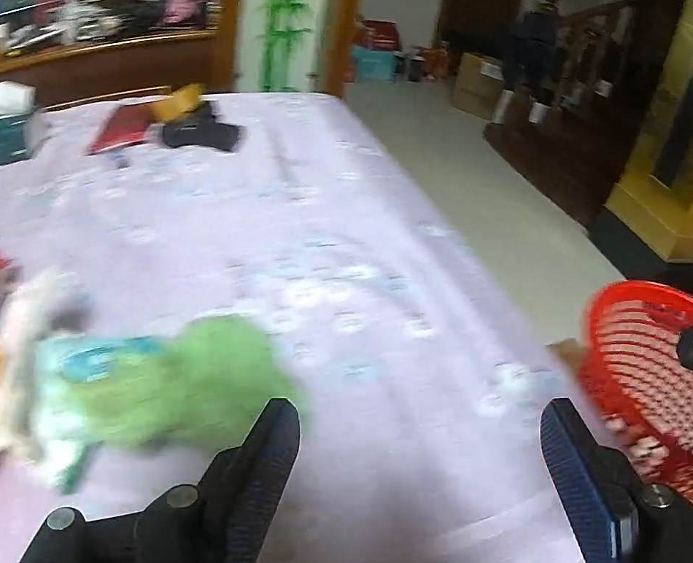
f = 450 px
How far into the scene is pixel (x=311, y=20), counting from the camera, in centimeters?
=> Approx. 96.1 cm
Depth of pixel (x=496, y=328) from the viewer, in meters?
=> Approx. 0.307 m
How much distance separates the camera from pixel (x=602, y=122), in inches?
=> Approx. 97.8 in
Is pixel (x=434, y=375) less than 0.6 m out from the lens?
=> Yes
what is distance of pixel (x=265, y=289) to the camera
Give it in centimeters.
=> Approx. 33.1 cm
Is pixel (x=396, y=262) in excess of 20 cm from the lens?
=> Yes
